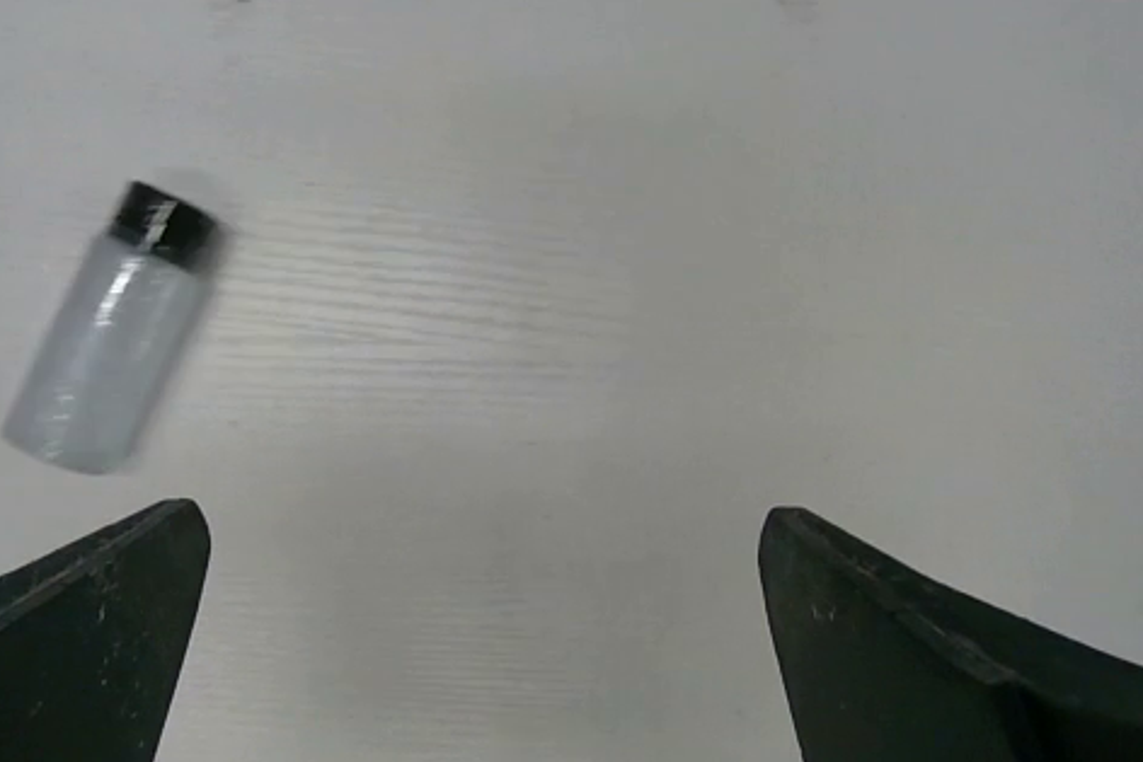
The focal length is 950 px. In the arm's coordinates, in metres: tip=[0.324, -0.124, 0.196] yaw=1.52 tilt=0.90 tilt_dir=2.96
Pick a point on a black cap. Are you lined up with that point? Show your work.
Black cap: at (158, 223)
Where the gripper would land if it went straight down: (422, 468)
Offset right in the picture ≈ -0.084 m
Offset up in the picture ≈ 0.079 m
Picture right, in the arm's axes = (cos(yaw), sin(yaw)) = (cos(1.52), sin(1.52)) = (0.051, 0.999)
Picture up, in the arm's axes = (-sin(yaw), cos(yaw)) = (-0.999, 0.051)
Move = offset right × picture right + offset up × picture up = -0.084 × (0.051, 0.999) + 0.079 × (-0.999, 0.051) = (-0.083, -0.080) m
Target = tip + move = (0.324, -0.124) + (-0.083, -0.080) = (0.241, -0.204) m
Length of the move = √((-0.083)² + (-0.080)²) = 0.115 m
Lined up (within 0.02 m)? 0.115 ≥ 0.02, so no
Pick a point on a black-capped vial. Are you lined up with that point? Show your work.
Black-capped vial: at (122, 327)
Where the gripper would land if it went straight down: (422, 468)
Offset right in the picture ≈ -0.096 m
Offset up in the picture ≈ 0.046 m
Picture right, in the arm's axes = (cos(yaw), sin(yaw)) = (cos(1.52), sin(1.52)) = (0.051, 0.999)
Picture up, in the arm's axes = (-sin(yaw), cos(yaw)) = (-0.999, 0.051)
Move = offset right × picture right + offset up × picture up = -0.096 × (0.051, 0.999) + 0.046 × (-0.999, 0.051) = (-0.051, -0.094) m
Target = tip + move = (0.324, -0.124) + (-0.051, -0.094) = (0.273, -0.218) m
Length of the move = √((-0.051)² + (-0.094)²) = 0.107 m
Lined up (within 0.02 m)? 0.107 ≥ 0.02, so no
